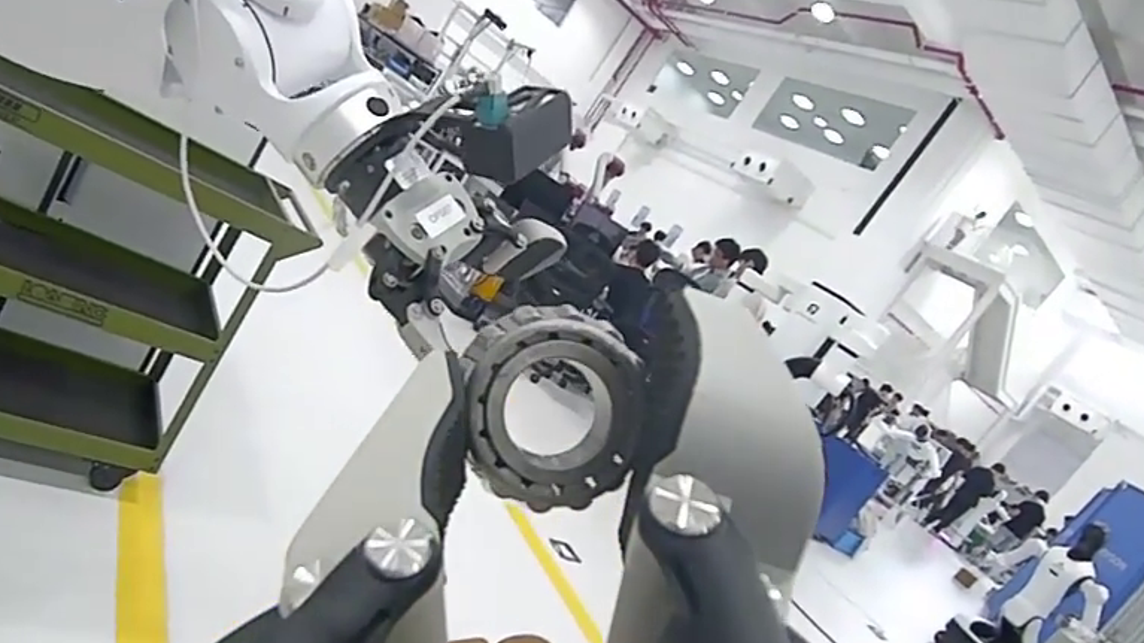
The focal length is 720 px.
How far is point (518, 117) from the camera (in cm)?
35.6
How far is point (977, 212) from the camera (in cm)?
610.8
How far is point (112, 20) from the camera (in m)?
0.367
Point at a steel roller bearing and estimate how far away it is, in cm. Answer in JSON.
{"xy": [539, 334], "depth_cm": 12.4}
